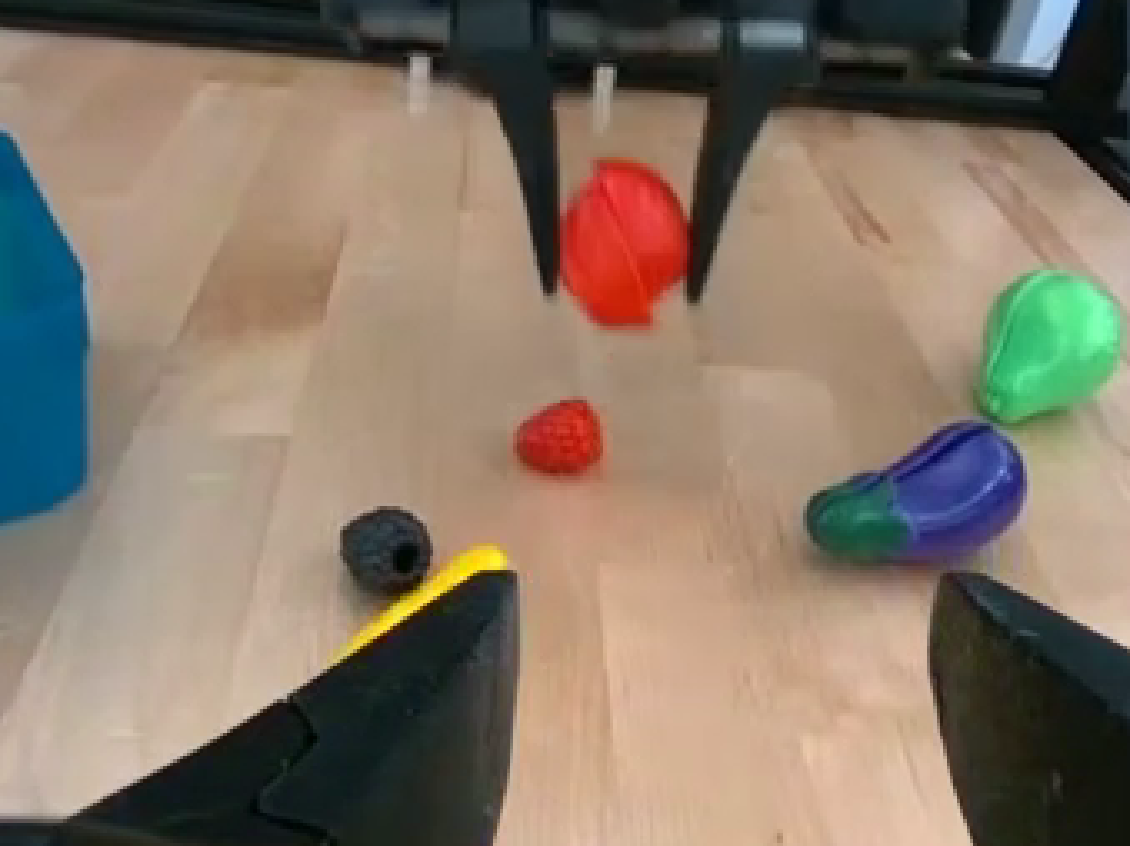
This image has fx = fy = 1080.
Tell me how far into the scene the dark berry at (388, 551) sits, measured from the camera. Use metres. 0.278
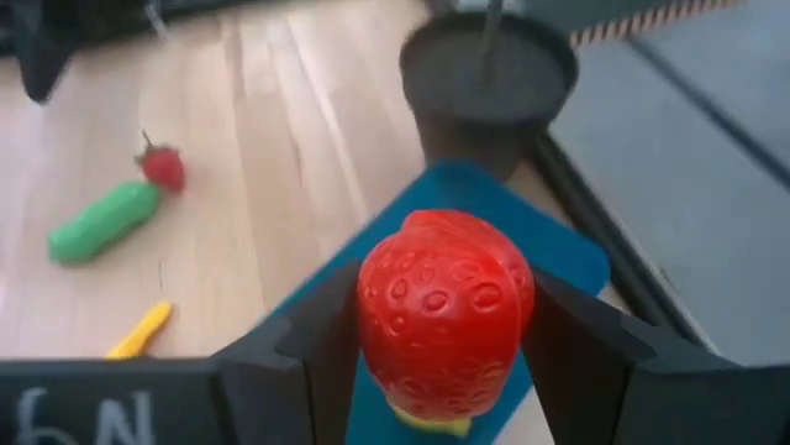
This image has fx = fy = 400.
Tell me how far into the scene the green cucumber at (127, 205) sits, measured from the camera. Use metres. 0.321
